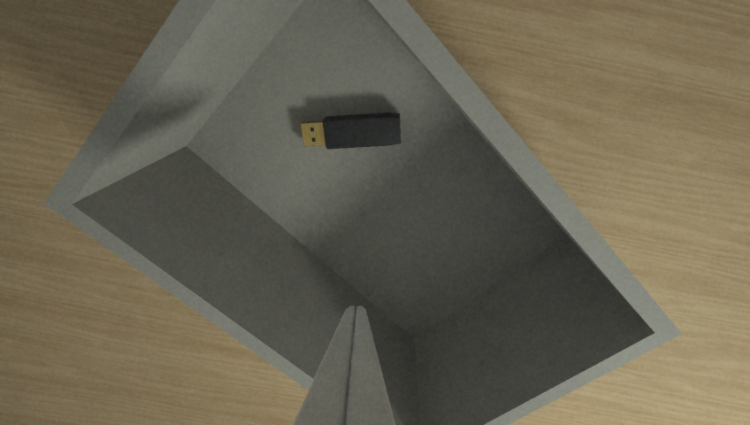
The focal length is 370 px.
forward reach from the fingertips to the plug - 3.1 inches.
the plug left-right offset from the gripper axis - Left by 0.2 inches.
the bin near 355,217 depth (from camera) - 8.5 inches.
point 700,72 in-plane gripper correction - Right by 6.4 inches and up by 3.0 inches.
